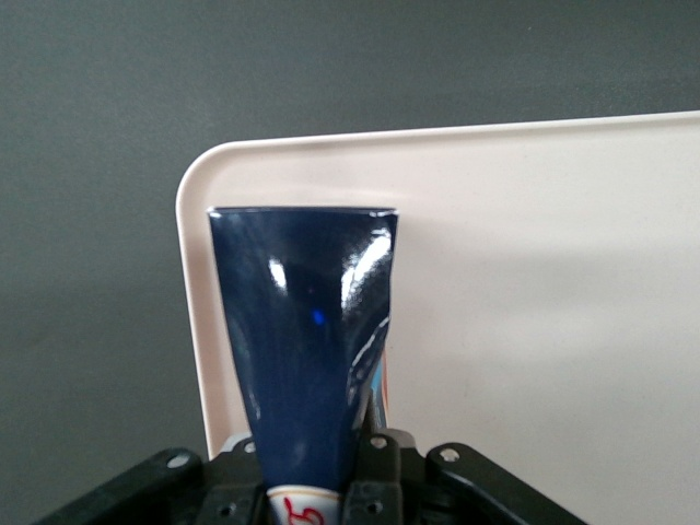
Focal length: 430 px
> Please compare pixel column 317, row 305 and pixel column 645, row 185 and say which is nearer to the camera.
Pixel column 317, row 305
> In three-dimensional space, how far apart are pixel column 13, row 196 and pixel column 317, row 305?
About 204 millimeters
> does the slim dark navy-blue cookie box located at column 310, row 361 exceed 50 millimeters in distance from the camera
Yes
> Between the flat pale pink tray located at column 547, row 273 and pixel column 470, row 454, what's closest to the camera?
Pixel column 470, row 454
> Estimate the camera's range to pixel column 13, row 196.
About 211 millimeters
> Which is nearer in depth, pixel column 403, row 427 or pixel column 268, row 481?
Pixel column 268, row 481
